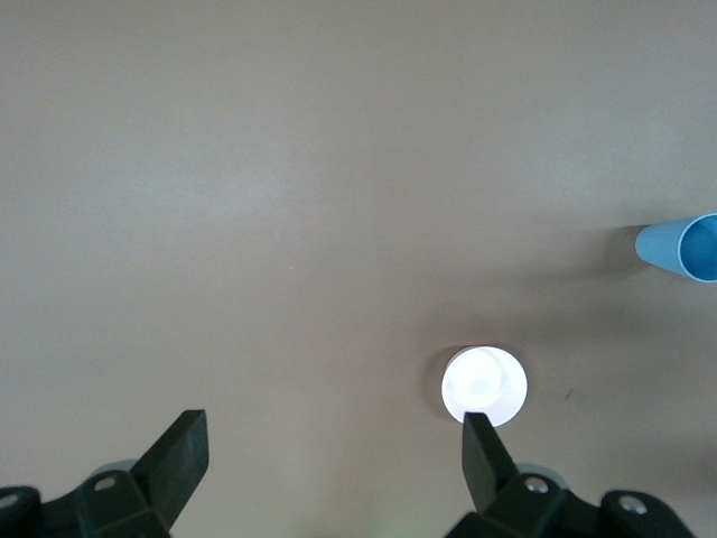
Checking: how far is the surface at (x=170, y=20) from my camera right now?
595 mm
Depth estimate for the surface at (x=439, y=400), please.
648 mm
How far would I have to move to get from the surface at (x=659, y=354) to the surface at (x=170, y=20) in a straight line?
845 mm
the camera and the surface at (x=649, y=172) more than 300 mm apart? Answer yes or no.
Yes
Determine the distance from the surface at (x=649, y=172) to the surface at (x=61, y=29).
845 mm
